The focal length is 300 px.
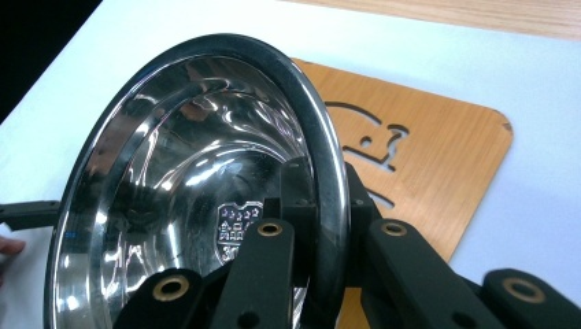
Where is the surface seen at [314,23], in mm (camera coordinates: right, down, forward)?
(17, -96, 204)

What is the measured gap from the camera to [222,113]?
0.145 meters

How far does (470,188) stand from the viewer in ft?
0.399

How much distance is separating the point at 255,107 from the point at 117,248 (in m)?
0.106

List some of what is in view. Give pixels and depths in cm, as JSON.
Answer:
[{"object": "wooden trivet", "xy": [437, 147], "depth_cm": 13.3}]

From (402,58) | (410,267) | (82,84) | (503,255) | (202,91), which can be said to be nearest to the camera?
(410,267)

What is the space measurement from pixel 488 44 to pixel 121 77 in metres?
0.296

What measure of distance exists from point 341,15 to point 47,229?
277mm

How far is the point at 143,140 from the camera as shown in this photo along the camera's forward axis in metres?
0.163

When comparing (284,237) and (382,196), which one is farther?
(382,196)

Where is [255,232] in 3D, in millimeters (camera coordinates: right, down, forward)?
(-8, 16, 70)

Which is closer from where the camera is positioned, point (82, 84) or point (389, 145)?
point (389, 145)

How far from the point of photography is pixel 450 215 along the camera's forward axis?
0.121 meters

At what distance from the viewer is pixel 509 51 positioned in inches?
5.58

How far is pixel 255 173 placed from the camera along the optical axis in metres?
0.145

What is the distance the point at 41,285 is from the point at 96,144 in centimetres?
13.6

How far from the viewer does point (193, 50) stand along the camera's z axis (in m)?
0.120

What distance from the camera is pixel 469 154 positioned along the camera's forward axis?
5.00 inches
